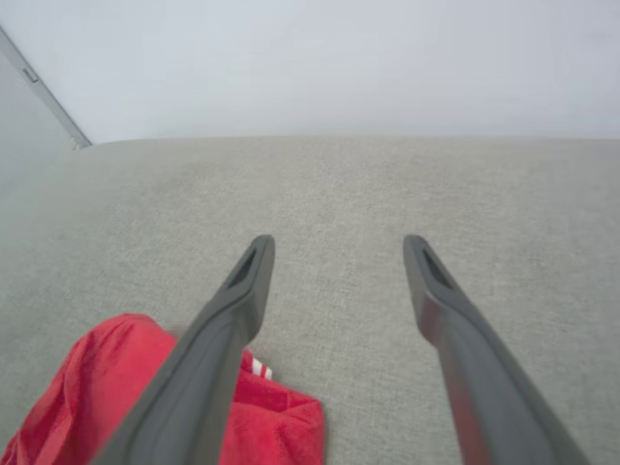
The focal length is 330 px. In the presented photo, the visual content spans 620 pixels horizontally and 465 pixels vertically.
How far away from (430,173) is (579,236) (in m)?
0.154

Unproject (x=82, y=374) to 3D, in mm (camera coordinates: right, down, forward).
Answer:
(-148, 93, 219)

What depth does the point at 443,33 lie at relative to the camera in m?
0.469

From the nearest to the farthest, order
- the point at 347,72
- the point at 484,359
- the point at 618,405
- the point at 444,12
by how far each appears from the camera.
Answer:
the point at 484,359
the point at 618,405
the point at 444,12
the point at 347,72

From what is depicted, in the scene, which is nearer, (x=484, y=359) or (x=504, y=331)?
(x=484, y=359)

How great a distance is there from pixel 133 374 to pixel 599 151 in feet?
1.589

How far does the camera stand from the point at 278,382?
0.232 m

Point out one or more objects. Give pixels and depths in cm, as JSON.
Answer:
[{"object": "grey wall edge strip", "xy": [26, 71], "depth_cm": 84.4}]

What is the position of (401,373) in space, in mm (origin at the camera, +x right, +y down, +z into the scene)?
(62, 95, 215)

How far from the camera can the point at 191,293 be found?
30.5 centimetres

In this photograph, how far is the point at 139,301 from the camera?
31.4 cm

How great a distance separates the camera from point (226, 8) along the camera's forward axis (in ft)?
1.837

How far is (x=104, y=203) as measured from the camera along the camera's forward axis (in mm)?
456

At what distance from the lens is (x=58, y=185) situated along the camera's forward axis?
54.1 centimetres

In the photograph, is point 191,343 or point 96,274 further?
point 96,274

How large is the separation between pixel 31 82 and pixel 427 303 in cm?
116.3

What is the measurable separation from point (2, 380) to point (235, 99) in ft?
1.929

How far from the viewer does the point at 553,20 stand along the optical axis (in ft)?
1.339
